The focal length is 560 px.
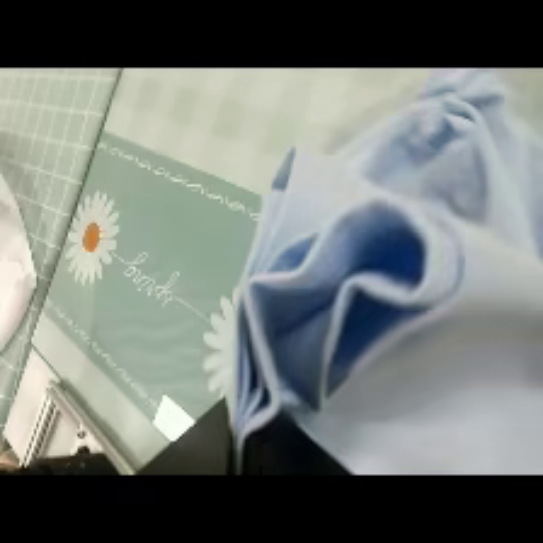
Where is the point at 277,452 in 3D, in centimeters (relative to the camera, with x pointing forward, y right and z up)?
(14.4, 1.1, -3.9)

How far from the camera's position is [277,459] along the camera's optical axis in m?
0.140

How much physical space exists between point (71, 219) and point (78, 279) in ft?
0.312

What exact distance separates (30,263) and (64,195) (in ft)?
0.411

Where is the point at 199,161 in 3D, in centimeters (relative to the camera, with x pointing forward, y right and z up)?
(60.7, -3.9, 15.4)

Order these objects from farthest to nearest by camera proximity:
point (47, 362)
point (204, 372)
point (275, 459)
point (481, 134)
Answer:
1. point (47, 362)
2. point (204, 372)
3. point (481, 134)
4. point (275, 459)

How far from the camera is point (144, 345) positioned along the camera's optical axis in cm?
63.9

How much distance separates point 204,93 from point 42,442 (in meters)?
0.506

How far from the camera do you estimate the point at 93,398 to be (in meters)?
0.699

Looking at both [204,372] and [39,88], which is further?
[39,88]

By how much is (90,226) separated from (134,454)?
311mm

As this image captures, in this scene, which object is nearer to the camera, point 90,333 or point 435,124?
point 435,124

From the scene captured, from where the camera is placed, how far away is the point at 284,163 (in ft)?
1.709

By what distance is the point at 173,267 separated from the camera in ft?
2.029

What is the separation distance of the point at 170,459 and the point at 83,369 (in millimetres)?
613

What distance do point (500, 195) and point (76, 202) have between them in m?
0.579

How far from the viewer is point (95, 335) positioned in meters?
0.711

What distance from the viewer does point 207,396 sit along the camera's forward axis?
21.95 inches

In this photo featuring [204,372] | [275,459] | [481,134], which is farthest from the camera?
[204,372]

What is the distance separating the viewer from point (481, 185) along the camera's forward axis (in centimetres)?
38.2

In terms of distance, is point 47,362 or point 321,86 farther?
point 47,362

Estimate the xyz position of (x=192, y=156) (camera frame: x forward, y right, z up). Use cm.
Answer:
(61.6, -4.8, 16.1)

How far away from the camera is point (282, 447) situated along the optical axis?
0.147 m
